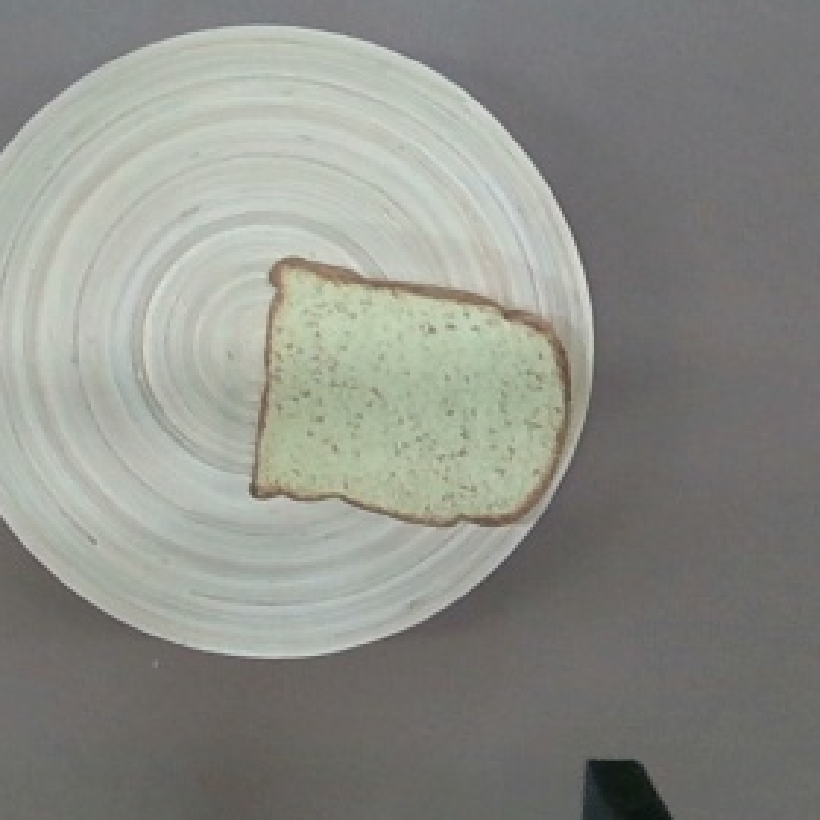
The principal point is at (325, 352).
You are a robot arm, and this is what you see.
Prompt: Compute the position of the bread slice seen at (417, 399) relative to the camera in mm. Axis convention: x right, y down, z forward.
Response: (42, 21, 516)

